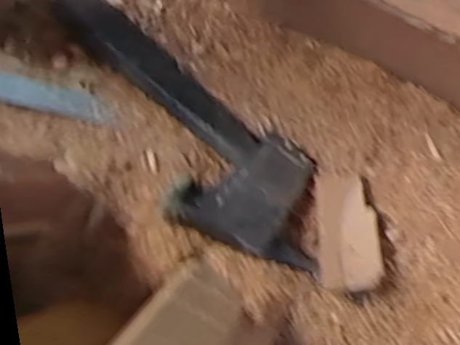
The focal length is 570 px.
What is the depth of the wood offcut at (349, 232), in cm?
53.5
